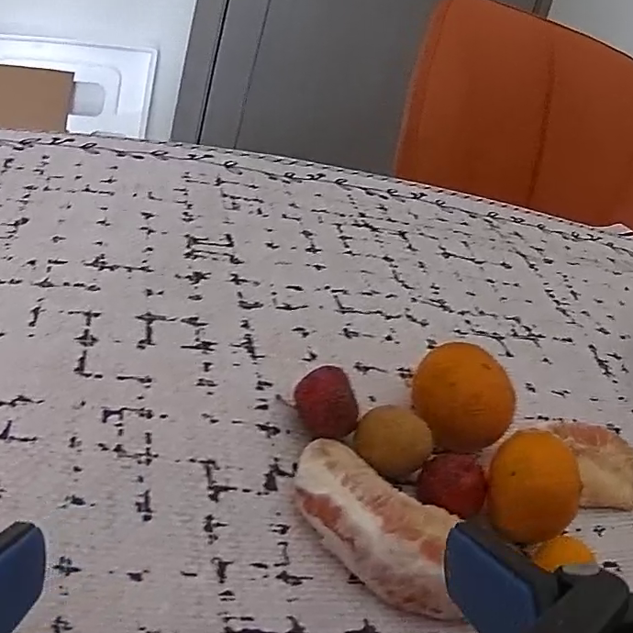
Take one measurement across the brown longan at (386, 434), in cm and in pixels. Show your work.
Real size ≈ 2.7 cm
Opposite edges: (365, 413), (420, 467)
Size in the image = √((420 - 365)² + (467 - 413)²) = 77 px
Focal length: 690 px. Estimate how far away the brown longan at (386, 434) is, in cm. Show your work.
Distance from the camera = focal length × real size / size in the image = 690 × 2.7 / 77 = 24.2 cm
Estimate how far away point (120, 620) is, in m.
0.172
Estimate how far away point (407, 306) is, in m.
0.330
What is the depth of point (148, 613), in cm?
17.6
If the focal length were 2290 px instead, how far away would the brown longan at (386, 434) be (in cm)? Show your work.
Distance from the camera = focal length × real size / size in the image = 2290 × 2.7 / 77 = 80.3 cm
